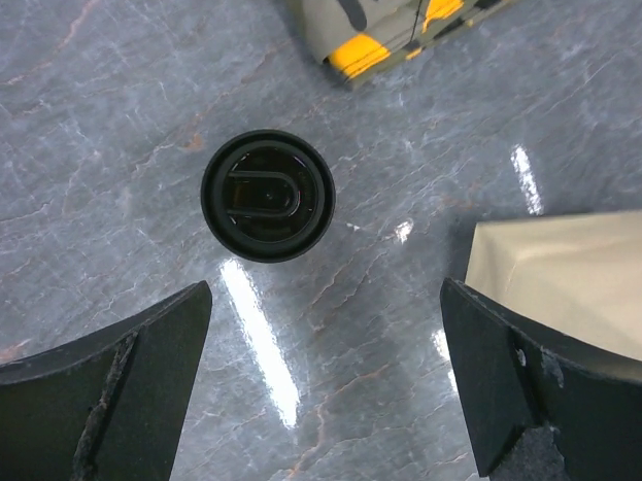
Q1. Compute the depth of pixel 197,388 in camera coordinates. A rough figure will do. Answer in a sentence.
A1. The depth is 0.37m.

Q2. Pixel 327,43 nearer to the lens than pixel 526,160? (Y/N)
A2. Y

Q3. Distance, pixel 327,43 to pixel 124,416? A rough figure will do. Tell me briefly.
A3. Around 0.31m, point to point.

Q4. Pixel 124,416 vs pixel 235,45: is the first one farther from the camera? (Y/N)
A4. N

